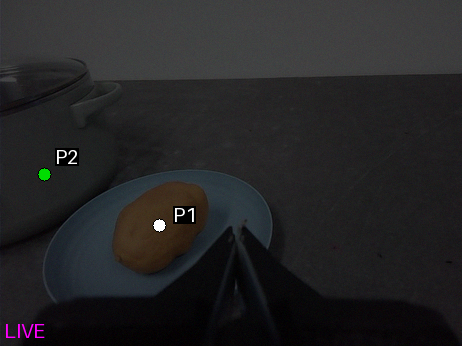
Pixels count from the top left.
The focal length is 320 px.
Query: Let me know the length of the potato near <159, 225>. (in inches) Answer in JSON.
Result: {"result_in": 3.7}
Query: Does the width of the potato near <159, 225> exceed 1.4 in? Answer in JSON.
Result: {"result": true}
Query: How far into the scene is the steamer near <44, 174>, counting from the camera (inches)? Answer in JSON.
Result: {"result_in": 12.0}
